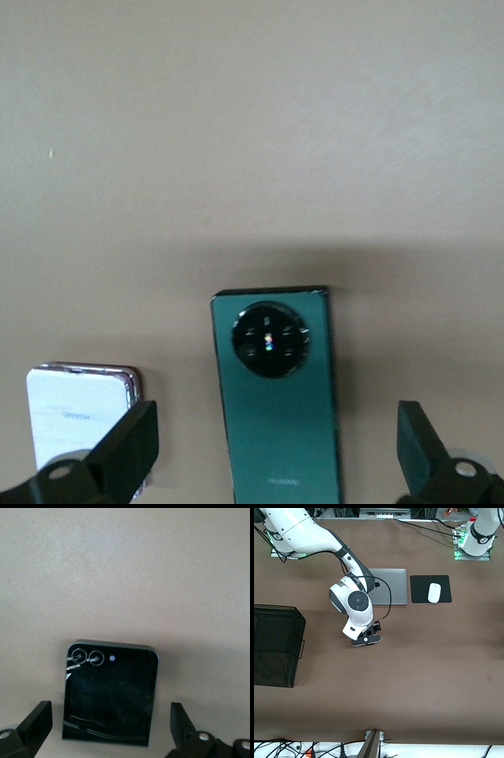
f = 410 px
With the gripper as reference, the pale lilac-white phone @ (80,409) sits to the left.
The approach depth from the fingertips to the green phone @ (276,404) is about eighty-two millimetres.
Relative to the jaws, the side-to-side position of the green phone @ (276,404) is seven millimetres left.
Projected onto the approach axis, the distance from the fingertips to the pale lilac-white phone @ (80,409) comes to ninety-four millimetres.
